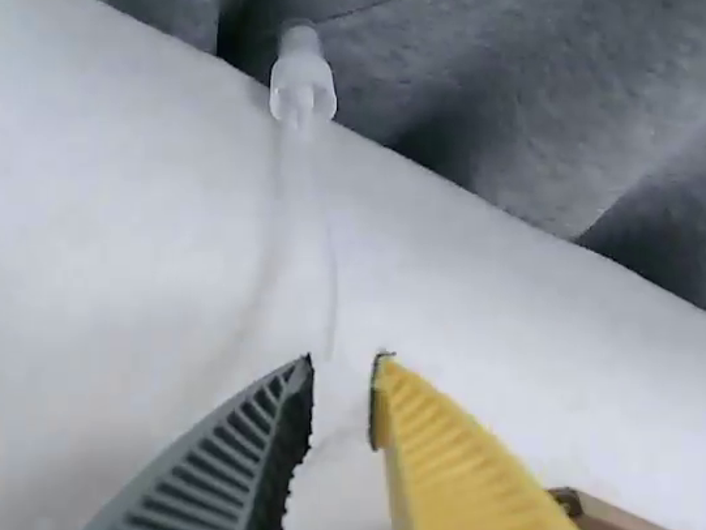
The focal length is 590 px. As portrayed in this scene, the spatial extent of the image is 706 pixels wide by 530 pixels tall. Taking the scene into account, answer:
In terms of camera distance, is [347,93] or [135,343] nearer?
[135,343]

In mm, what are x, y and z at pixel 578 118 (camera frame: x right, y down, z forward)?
(79, -52, 207)

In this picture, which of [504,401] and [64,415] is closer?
[64,415]

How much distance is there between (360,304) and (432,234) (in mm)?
47

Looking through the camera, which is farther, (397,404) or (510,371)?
(510,371)

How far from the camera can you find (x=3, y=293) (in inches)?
6.28

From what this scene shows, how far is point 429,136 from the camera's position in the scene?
24.3cm

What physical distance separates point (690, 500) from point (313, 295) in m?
0.152

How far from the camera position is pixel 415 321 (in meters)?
0.202

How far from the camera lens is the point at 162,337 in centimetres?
16.8

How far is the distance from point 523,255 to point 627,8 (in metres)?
0.096

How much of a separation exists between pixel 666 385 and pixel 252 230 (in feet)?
0.565

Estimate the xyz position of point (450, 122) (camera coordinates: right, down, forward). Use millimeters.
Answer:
(39, -57, 233)

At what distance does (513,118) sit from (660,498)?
144 mm

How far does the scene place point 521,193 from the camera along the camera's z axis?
23.9 centimetres

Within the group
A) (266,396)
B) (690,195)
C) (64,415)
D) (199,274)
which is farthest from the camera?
(690,195)

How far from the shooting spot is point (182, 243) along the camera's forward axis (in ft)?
0.609

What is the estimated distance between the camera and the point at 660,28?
176 millimetres

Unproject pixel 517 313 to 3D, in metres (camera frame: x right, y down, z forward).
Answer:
(0.062, 0.019, 0.222)

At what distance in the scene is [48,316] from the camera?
0.161m

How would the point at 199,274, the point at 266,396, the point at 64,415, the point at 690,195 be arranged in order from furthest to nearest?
the point at 690,195
the point at 199,274
the point at 64,415
the point at 266,396

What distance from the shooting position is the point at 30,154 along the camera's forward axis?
0.183m

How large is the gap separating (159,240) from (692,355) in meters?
0.218
